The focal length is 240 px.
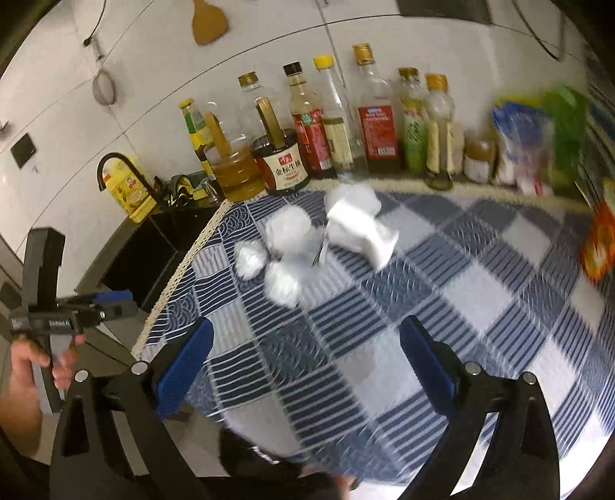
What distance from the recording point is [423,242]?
297mm

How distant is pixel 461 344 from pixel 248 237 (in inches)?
14.49

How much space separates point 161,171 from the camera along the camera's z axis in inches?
27.87

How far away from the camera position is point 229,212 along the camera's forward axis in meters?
0.494

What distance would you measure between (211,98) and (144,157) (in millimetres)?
441

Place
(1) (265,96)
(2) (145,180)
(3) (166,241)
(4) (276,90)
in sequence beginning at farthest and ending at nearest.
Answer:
(3) (166,241) → (2) (145,180) → (4) (276,90) → (1) (265,96)

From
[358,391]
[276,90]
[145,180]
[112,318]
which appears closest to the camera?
[112,318]

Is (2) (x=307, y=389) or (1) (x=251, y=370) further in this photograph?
(1) (x=251, y=370)

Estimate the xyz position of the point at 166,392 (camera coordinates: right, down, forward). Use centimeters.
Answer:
(-5.0, 5.0, 6.4)

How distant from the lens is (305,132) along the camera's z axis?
396mm

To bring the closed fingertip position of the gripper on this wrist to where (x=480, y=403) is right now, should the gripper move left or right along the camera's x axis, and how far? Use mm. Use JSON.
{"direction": "right", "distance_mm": 54}

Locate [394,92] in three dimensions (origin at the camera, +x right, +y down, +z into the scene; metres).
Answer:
(0.154, -0.278, 0.311)

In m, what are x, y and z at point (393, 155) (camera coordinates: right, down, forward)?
(0.164, -0.185, 0.387)

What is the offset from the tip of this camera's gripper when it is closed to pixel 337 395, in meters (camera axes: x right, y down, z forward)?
(0.032, 0.105, 0.078)

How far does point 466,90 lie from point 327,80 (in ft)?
0.824

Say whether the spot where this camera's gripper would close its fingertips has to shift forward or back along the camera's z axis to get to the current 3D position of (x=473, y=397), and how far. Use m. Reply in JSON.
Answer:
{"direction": "back", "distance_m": 0.079}

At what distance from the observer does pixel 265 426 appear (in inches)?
7.90

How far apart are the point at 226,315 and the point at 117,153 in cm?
61.4

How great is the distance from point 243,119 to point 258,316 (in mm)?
386

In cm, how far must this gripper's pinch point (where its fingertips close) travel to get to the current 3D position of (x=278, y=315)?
17.2

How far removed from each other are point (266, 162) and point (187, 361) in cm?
39.8

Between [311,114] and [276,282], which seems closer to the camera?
[276,282]

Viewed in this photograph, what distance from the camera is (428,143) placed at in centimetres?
31.3

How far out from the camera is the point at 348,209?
268 mm

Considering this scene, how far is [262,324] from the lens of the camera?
0.291 meters

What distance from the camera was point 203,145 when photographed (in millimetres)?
490
